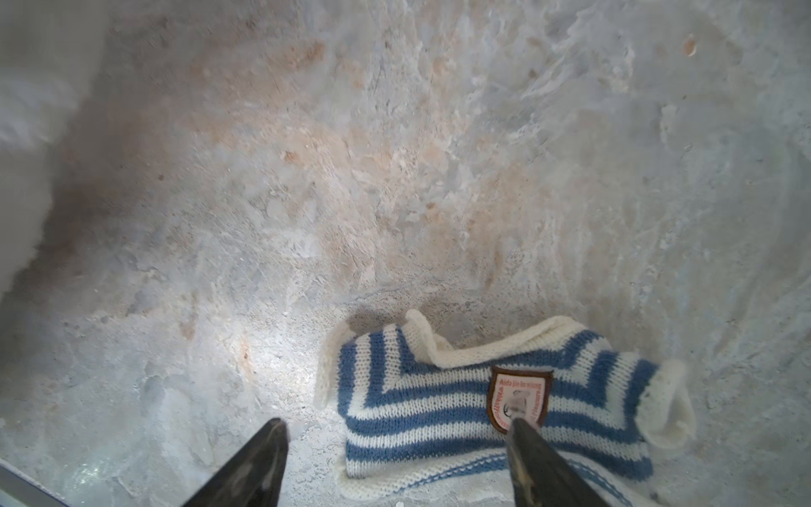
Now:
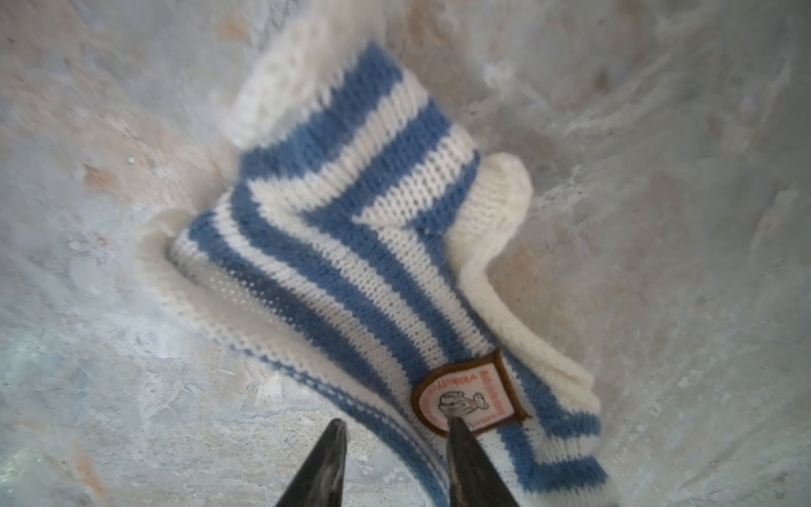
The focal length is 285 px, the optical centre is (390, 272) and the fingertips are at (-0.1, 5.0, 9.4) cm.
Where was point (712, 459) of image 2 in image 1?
[729, 318]
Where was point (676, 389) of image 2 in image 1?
[661, 250]
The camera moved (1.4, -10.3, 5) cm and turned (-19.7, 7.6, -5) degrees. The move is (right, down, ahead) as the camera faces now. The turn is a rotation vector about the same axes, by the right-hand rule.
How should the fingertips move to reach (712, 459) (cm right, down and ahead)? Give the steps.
In image 1: (729, 318)
Lens distortion: small
With the camera's turn undone = (729, 318) rotated by (19.7, -7.6, 5) degrees = (647, 244)
Disparity in y = 244 - 459 = -215 px
Pixels from centre = 244 - 272 = -28 px
Depth = (focal length * move down - pixels from centre * move ahead) / disparity = (285 * (-10.3) - (-28) * 5) / (-215) = (-2935.5 - (-140)) / (-215) = -2795.5 / (-215) = 13.0 cm
Right of the camera ≈ 14.8 cm
Down from the camera ≈ 7.9 cm
From the fingertips = (right, down, depth) - fingertips = (14.8, 7.9, 13.0) - (-0.1, 5.0, 9.4) = (14.9, 2.9, 3.6) cm
Between the fingers? no
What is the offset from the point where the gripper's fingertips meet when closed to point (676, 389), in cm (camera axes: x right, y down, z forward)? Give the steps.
In image 1: (661, 250)
Lens distortion: small
With the camera's turn undone = (661, 250) rotated by (19.7, -7.6, 5) degrees = (617, 175)
Disparity in y = 175 - 389 = -214 px
Pixels from centre = 175 - 272 = -97 px
Depth = (focal length * move down - pixels from centre * move ahead) / disparity = (285 * (-10.3) - (-97) * 5) / (-214) = (-2935.5 - (-485)) / (-214) = -2450.5 / (-214) = 11.5 cm
Right of the camera ≈ 11.6 cm
Down from the camera ≈ 4.4 cm
From the fingertips = (right, down, depth) - fingertips = (11.6, 4.4, 11.5) - (-0.1, 5.0, 9.4) = (11.7, -0.6, 2.1) cm
Between the fingers? no
